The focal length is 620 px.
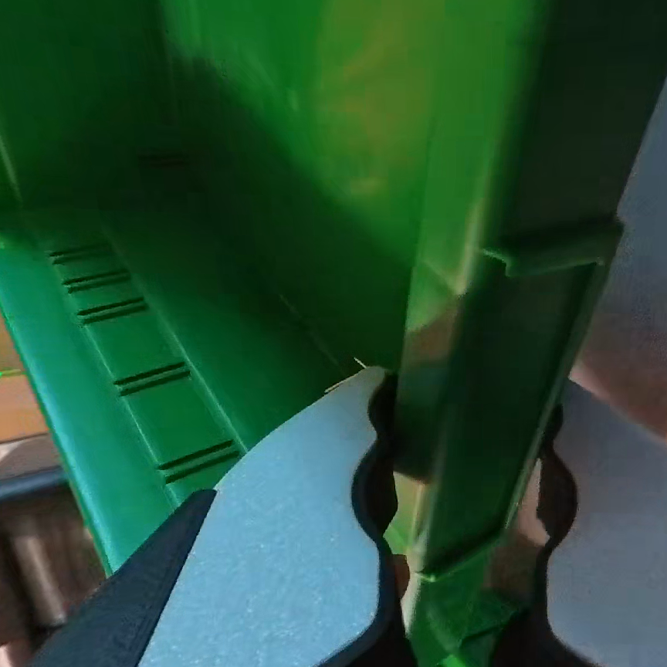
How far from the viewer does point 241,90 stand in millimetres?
261

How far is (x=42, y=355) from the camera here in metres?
0.264

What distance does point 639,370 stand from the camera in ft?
0.569

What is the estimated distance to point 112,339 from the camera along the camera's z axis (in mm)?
267

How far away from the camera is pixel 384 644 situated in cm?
6.7

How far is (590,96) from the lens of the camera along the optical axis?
0.071 meters

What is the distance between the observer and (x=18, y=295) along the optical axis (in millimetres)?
294

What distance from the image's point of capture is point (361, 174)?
0.197 meters

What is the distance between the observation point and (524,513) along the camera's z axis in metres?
0.255
